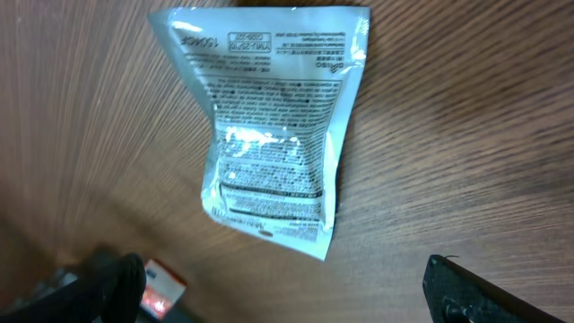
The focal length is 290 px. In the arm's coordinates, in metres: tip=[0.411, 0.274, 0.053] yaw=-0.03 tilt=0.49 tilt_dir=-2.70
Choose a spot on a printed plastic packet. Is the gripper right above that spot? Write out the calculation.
Printed plastic packet: at (267, 61)
Spot straight below the gripper: (333, 175)
Offset right in the picture ≈ -0.028 m
Offset up in the picture ≈ 0.049 m
Picture right, in the arm's axes = (cos(yaw), sin(yaw)) = (cos(-0.03), sin(-0.03)) = (1.000, -0.030)
Picture up, in the arm's axes = (-sin(yaw), cos(yaw)) = (0.030, 1.000)
Move = offset right * picture right + offset up * picture up = -0.028 * (1.000, -0.030) + 0.049 * (0.030, 1.000) = (-0.027, 0.050) m
Target = tip + move = (0.411, 0.274) + (-0.027, 0.050) = (0.384, 0.324) m
Length of the move = sqrt((-0.027)^2 + 0.050^2) = 0.057 m
Lined up (within 0.02 m)? 0.057 >= 0.02, so no
